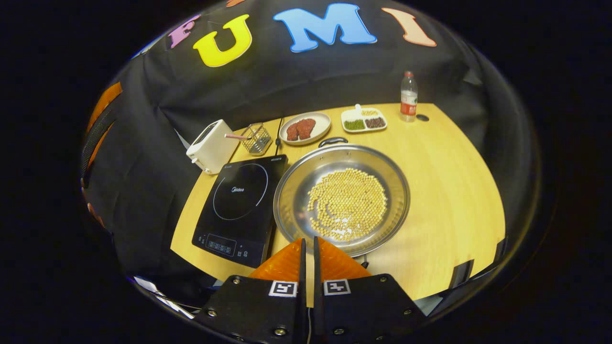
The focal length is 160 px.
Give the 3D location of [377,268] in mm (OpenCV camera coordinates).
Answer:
(137, 204, 224)

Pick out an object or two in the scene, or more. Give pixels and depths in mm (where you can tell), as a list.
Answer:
- wire basket (258, 138)
- divided dish (364, 122): 500 mm
- wooden table (454, 191)
- water bottle (408, 95)
- white toaster (210, 145): 501 mm
- black induction cooktop (241, 200): 373 mm

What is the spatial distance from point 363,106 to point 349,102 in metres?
0.068

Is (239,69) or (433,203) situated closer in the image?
(433,203)

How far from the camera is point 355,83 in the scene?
1.694 feet

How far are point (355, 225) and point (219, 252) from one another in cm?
32.5

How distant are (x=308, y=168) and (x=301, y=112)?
0.471 m

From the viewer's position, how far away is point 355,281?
6.4cm

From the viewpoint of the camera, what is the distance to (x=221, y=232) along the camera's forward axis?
0.324 metres

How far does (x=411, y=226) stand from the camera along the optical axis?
254 mm

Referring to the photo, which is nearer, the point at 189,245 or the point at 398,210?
the point at 398,210

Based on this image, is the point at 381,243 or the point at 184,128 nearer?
the point at 381,243

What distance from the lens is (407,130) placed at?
0.432 metres

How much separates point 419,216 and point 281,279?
12.75 inches

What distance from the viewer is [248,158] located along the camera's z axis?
569mm

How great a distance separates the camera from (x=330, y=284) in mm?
63

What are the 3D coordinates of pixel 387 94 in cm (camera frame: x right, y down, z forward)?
(36.0, -41.1, 52.4)

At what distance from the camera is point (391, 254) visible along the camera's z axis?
233 mm
